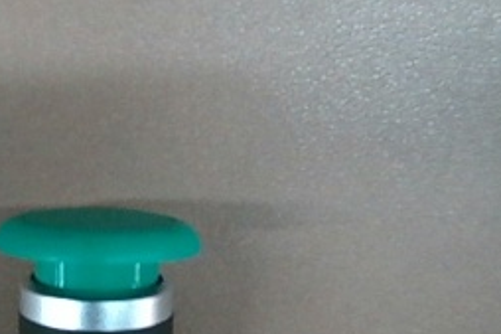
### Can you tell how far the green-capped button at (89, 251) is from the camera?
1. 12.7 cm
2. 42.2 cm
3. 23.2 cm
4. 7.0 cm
1. 12.7 cm

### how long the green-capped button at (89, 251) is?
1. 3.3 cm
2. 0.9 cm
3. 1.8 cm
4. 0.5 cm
1. 3.3 cm

